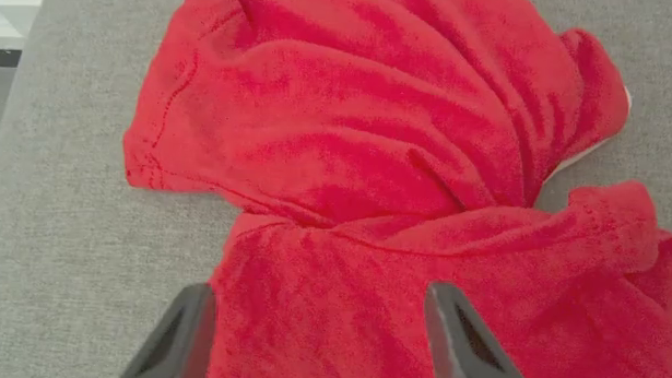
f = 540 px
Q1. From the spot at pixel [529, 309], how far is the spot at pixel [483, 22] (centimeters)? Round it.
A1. 12 cm

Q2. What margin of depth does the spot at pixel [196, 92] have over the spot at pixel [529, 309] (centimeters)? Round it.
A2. 8 cm

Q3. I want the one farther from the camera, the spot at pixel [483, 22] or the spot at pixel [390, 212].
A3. The spot at pixel [483, 22]

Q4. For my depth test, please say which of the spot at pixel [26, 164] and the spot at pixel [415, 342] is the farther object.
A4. The spot at pixel [26, 164]

